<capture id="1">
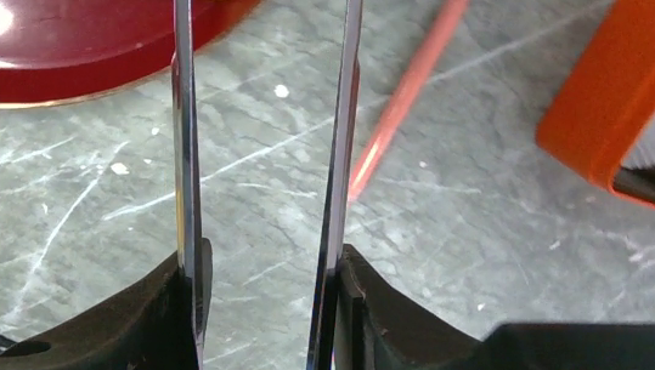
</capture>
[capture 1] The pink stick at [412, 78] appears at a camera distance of 28.1 cm.
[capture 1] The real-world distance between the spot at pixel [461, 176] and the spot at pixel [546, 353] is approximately 30.4 cm.
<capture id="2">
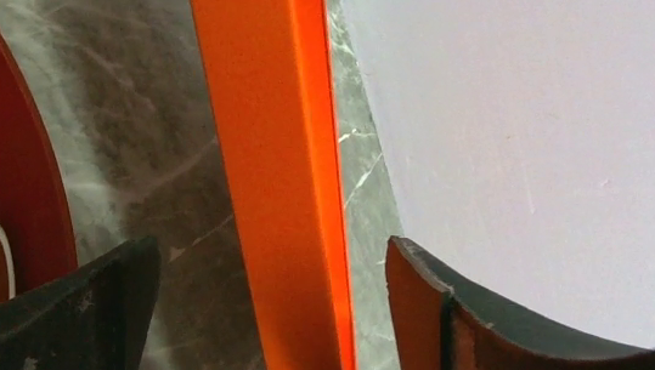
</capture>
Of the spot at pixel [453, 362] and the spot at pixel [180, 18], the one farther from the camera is the spot at pixel [180, 18].
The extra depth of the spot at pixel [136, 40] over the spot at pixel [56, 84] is 3.8 cm.
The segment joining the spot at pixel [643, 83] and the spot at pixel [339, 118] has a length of 20.4 cm.
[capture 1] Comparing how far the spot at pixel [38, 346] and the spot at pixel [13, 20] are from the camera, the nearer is the spot at pixel [38, 346].
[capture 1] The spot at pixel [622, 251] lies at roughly 39.7 cm from the camera.
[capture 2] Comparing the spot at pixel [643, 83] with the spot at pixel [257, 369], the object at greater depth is the spot at pixel [643, 83].
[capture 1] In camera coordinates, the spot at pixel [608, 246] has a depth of 39.1 cm.
